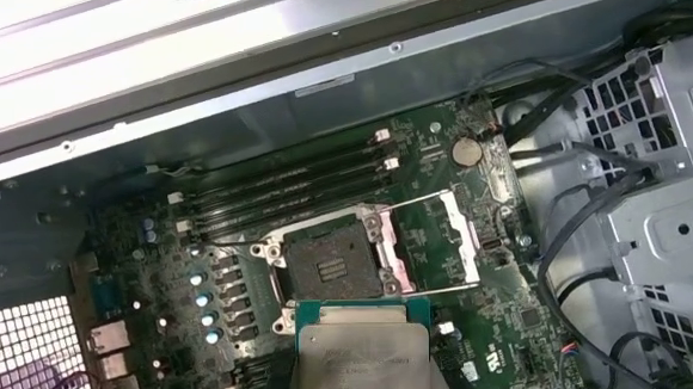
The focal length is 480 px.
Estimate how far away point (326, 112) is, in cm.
28.6
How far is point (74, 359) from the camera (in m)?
0.28
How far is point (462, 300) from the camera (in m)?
0.33
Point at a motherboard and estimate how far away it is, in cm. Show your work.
Location: (402, 208)
Endpoints: (95, 358), (537, 252)
Size in pixels = √((537 − 95)² + (358 − 252)²) = 455 px
Real size ≈ 30.1 cm
Distance = focal length × real size ÷ size in pixels = 480 × 30.1 ÷ 455 = 31.8 cm
